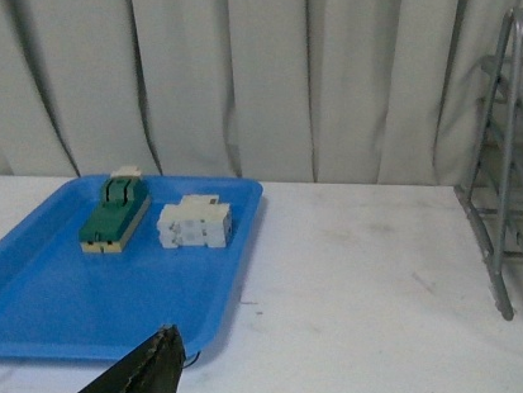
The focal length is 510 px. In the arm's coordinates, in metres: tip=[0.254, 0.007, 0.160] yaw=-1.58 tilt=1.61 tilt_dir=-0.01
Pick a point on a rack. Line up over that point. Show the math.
Rack: at (507, 169)
Going straight down, the gripper lands: below the image
Gap right in the image ≈ 0.164 m
Gap up in the image ≈ 0.382 m
Image right, in the arm's axes = (cos(yaw), sin(yaw)) = (cos(-1.58), sin(-1.58)) = (-0.009, -1.000)
Image up, in the arm's axes = (-sin(yaw), cos(yaw)) = (1.000, -0.009)
Move = gap right × image right + gap up × image up = 0.164 × (-0.009, -1.000) + 0.382 × (1.000, -0.009) = (0.381, -0.167) m
Goal = tip + move = (0.254, 0.007) + (0.381, -0.167) = (0.635, -0.160) m
Distance to move = √(0.381² + (-0.167)²) = 0.416 m
Already lined up (within 0.02 m)? 0.416 ≥ 0.02, so no
